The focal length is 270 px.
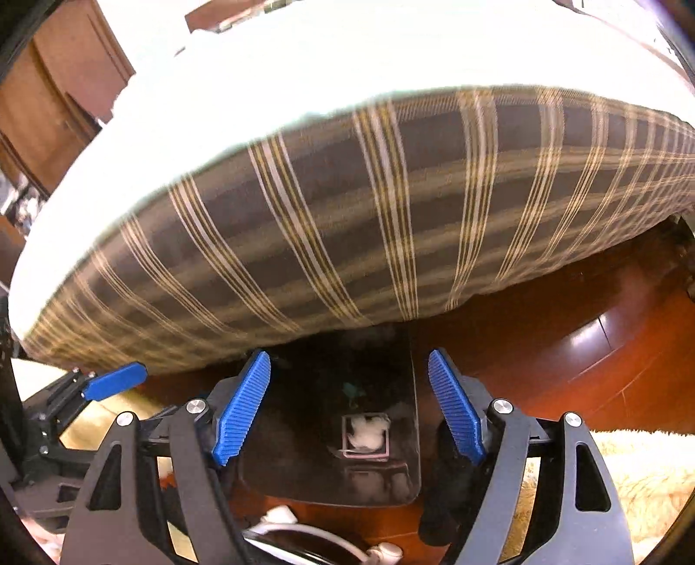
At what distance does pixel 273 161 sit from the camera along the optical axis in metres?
0.08

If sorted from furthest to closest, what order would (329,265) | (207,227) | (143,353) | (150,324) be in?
1. (143,353)
2. (150,324)
3. (329,265)
4. (207,227)

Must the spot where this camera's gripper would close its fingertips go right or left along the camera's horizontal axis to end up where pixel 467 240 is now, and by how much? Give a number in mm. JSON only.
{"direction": "right", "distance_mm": 60}

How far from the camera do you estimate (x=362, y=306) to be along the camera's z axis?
0.16 metres

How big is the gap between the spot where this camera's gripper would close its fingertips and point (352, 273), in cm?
4.3

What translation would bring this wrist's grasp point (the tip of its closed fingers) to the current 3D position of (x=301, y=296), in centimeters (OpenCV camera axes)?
(-2.5, -3.1, 1.3)

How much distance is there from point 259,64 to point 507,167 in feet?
0.36

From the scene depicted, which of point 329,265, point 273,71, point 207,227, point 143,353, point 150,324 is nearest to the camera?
point 273,71

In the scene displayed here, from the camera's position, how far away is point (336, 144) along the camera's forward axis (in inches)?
3.20

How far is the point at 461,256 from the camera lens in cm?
13.5

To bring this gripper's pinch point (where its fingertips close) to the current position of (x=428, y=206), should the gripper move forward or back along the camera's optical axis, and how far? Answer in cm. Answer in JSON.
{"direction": "back", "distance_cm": 2.4}

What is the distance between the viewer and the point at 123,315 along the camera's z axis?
13.6cm

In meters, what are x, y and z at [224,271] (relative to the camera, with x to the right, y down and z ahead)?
(-0.058, -0.007, 0.119)

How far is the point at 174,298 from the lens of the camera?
5.07 inches

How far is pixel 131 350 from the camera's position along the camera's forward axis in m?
0.18

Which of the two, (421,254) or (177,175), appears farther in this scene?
(421,254)

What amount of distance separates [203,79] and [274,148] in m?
0.05

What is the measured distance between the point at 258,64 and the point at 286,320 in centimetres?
13.9

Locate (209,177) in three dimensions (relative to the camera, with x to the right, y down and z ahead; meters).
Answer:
(-0.051, -0.041, 0.084)

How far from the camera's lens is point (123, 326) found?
14.6 cm

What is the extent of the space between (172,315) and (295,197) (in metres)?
0.11

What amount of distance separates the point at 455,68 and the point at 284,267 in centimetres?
11.2

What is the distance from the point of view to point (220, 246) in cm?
10.7

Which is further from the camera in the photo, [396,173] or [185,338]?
[185,338]

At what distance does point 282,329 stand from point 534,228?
6.57 inches

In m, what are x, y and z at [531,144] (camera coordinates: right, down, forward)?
(0.077, -0.059, 0.080)

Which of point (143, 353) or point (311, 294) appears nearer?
point (311, 294)
